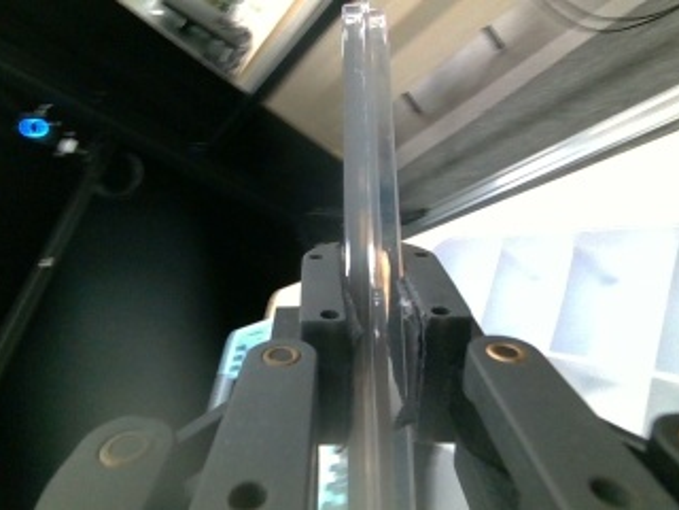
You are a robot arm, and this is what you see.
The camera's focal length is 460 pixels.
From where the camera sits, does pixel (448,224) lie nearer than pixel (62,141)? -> Yes
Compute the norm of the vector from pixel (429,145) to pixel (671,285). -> 1.95 m
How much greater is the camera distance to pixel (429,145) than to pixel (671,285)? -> 1.87 m
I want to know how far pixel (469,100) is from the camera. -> 1.91 m
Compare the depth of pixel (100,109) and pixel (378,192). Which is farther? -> Pixel (100,109)
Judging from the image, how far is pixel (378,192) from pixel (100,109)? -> 1.57 m
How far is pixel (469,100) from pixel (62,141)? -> 1.52 m
